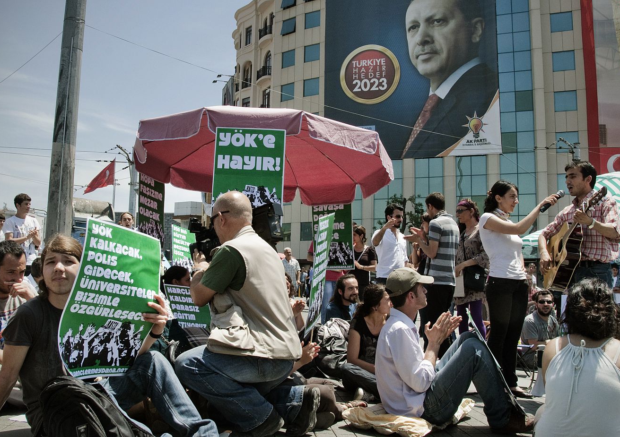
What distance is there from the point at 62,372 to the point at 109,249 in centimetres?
82

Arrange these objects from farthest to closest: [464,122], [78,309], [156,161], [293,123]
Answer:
[464,122], [156,161], [293,123], [78,309]

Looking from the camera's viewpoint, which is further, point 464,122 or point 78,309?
point 464,122

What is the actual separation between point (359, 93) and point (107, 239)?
39208mm

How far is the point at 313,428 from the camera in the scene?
4038 mm

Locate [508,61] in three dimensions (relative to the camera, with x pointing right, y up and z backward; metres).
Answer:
(13.84, 10.98, -38.38)

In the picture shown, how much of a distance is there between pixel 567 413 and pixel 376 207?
127ft

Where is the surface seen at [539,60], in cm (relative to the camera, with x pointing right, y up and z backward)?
(1560, 1078, -3744)

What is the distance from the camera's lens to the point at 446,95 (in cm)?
3862

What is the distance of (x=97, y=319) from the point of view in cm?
297

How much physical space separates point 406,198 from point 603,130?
44.5 ft

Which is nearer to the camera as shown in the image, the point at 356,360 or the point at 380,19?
the point at 356,360

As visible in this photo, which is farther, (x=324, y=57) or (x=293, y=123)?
(x=324, y=57)

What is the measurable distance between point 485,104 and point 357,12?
11987 millimetres

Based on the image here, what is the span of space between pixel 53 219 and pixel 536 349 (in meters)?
5.82

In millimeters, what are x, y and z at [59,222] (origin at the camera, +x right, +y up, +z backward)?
(-2802, -47, -6216)

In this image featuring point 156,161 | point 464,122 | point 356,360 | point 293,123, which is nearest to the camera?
point 356,360

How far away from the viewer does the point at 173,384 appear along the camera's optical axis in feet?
10.4

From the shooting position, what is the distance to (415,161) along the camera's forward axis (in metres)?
40.0

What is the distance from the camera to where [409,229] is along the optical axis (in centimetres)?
661

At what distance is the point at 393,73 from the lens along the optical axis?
40.1 metres

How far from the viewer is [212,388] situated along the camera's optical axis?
341 cm

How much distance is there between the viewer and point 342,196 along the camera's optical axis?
28.7 feet
